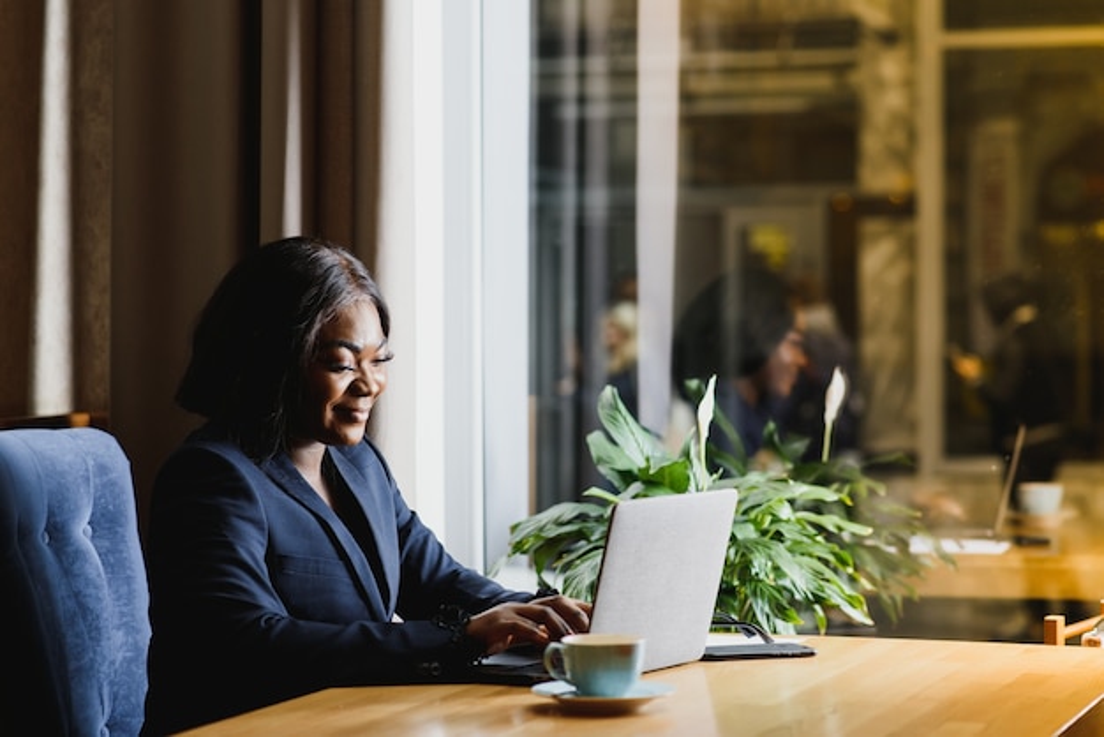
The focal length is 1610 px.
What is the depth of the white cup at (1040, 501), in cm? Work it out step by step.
Edges: (1017, 496), (1063, 496)
Physical size ≈ 9.6 cm
Size in pixels = 1063 − 1017 = 46 px
Depth = focal length × physical size / size in pixels = 1610 × 9.6 / 46 = 336.0 cm
